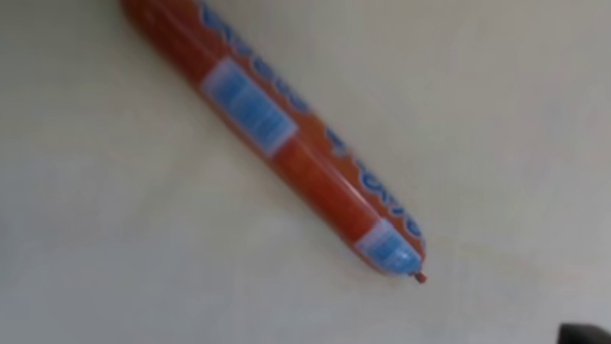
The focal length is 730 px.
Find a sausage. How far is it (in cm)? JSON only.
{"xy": [240, 86], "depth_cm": 29.5}
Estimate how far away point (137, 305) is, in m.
0.323
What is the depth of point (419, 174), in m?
0.324
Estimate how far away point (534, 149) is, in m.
0.325
